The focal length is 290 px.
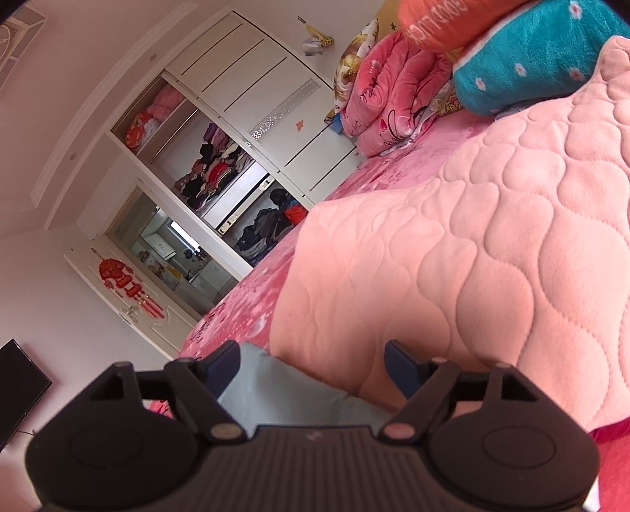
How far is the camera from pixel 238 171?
7.832 feet

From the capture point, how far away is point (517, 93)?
0.311m

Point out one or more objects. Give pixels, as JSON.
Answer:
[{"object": "folded pink quilted garment", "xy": [473, 256]}, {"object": "blue jacket", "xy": [284, 394]}]

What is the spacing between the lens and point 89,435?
4.5 centimetres

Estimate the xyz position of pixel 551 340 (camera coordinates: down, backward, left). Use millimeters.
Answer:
(27, -90, -98)

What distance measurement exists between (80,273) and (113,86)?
1714 millimetres

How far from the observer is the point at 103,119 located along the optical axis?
186.6 cm

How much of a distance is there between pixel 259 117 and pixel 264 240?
3.567 feet

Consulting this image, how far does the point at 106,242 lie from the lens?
2688mm

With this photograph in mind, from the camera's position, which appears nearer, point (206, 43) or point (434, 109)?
point (434, 109)

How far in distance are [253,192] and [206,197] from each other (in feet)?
1.434

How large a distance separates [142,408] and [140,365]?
2651 mm

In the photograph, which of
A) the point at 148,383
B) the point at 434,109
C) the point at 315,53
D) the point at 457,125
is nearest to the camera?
the point at 148,383

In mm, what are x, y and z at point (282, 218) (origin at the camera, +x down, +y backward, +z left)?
(-496, -2546, 275)

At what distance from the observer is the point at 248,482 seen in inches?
1.73

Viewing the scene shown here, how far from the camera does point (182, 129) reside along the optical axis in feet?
7.868

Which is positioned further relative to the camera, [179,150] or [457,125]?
[179,150]

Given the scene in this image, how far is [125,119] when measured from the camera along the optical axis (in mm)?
2040
